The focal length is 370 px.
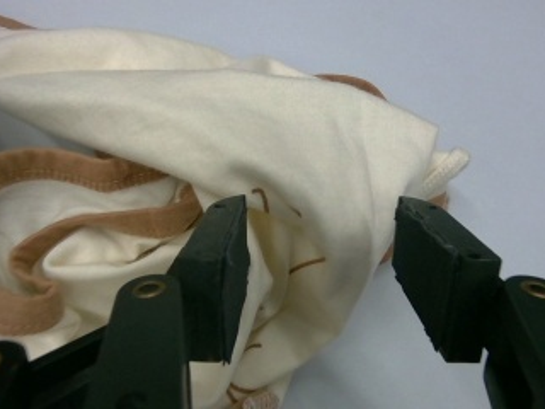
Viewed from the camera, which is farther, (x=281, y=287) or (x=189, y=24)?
(x=189, y=24)

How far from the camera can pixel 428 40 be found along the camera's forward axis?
9.32 inches

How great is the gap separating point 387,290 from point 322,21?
0.17m

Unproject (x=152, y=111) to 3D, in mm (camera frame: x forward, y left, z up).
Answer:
(119, 38, 29)

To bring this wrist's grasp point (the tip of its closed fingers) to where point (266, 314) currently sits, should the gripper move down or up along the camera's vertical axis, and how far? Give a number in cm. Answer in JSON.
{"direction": "down", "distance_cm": 3.0}

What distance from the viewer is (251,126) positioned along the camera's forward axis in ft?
0.39

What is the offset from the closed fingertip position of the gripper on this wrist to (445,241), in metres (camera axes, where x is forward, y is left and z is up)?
(-0.037, -0.021, -0.001)

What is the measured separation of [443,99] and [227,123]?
0.15 meters

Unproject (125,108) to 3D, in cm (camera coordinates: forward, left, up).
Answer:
(11.8, 4.6, 3.0)

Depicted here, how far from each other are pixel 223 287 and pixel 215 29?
0.627 feet

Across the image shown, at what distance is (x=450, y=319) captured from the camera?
0.228 feet

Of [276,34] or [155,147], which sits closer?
[155,147]

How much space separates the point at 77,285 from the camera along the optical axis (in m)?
0.12

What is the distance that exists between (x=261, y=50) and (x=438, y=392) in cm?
19.4

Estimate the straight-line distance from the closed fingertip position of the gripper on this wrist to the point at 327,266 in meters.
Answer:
0.01

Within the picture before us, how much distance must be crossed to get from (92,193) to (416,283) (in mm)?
111

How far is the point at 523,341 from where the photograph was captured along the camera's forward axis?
5.5cm

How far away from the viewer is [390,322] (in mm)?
155

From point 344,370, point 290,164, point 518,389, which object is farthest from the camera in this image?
point 344,370

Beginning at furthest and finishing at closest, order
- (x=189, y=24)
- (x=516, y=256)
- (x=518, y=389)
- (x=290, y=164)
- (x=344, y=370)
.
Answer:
(x=189, y=24) → (x=516, y=256) → (x=344, y=370) → (x=290, y=164) → (x=518, y=389)

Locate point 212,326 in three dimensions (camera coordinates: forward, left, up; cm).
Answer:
(7.0, 1.1, -2.3)

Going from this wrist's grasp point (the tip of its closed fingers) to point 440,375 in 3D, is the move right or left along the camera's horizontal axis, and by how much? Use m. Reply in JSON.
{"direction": "right", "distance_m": 0.054}

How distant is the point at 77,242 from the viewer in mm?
124

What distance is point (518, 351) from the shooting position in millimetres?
56

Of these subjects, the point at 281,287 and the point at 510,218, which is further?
the point at 510,218

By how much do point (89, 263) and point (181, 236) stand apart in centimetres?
3.0

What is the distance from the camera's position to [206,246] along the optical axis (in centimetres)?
7.5
